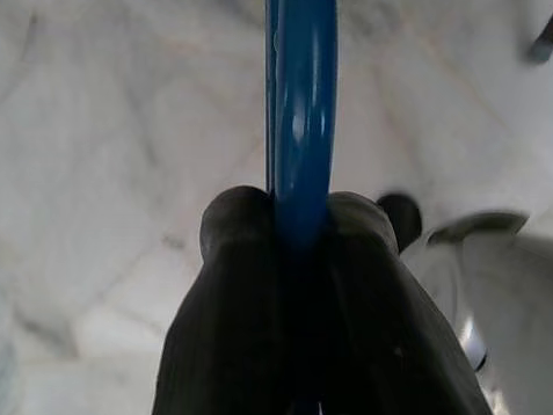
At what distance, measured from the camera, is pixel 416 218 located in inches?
24.09

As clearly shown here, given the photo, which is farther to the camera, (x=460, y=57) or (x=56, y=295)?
(x=56, y=295)

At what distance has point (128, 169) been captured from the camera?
64.1 cm

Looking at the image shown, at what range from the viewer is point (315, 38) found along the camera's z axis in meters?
0.066

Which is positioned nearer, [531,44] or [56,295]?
[531,44]

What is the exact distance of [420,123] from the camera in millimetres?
600

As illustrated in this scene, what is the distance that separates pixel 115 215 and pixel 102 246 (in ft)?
0.159

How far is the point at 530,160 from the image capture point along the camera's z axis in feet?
1.958

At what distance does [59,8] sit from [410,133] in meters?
0.503

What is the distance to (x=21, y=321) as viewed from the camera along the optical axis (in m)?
0.675

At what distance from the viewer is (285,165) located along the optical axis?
70 mm

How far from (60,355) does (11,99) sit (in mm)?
374

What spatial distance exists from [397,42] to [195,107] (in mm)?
272

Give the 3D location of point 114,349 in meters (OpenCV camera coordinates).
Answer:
(-0.230, 0.202, 0.667)

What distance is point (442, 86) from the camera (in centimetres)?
59.4

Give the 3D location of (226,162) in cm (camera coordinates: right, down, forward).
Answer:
(-6.6, -6.0, 62.7)

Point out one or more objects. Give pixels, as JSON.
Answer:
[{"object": "blue hanger", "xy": [300, 85]}]
